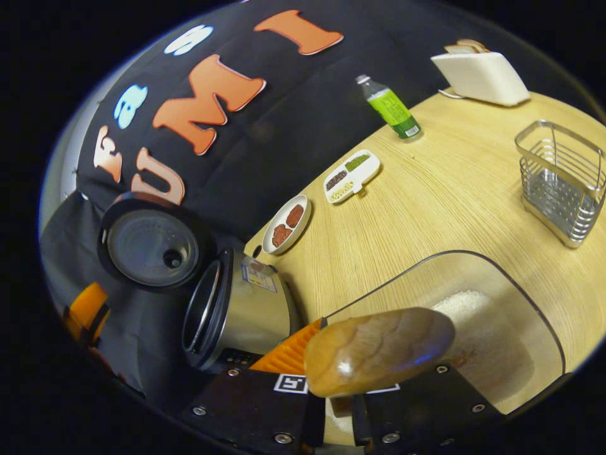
the pale wood-grain tabletop @ [435, 208] observed depth (mm): 250
the small round plate @ [286, 224] observed depth (mm): 608
the green-labelled bottle @ [390, 107] observed depth (mm): 324
the spot at pixel [399, 254] observed depth (mm): 259
the spot at pixel [428, 141] observed depth (mm): 345
the spot at pixel [201, 236] observed depth (mm): 358
